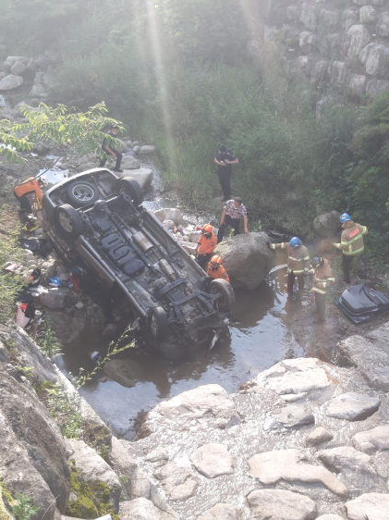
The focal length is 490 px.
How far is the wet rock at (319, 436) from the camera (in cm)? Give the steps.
Opposite edges: (305, 441), (331, 433)
Actual size ≈ 27.3 cm
Size in pixels = √((331 − 305)² + (441 − 433)²) = 27 px
Depth = focal length × actual size ÷ size in pixels = 490 × 27.3 ÷ 27 = 495.4 cm
